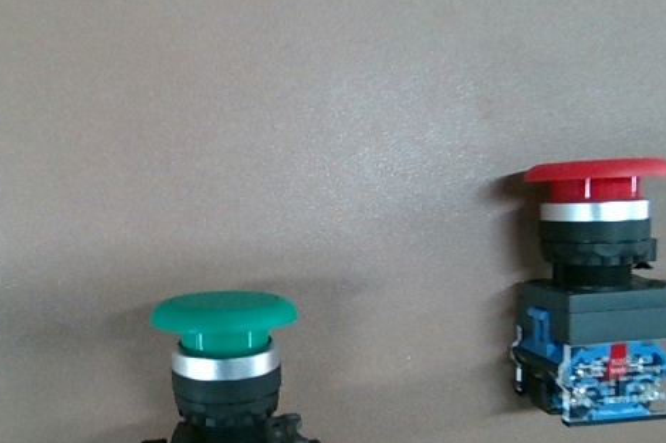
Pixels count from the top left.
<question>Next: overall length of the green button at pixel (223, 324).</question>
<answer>about 35 mm</answer>
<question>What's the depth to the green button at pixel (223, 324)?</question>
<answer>about 136 mm</answer>
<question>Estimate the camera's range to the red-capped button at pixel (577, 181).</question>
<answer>about 158 mm</answer>
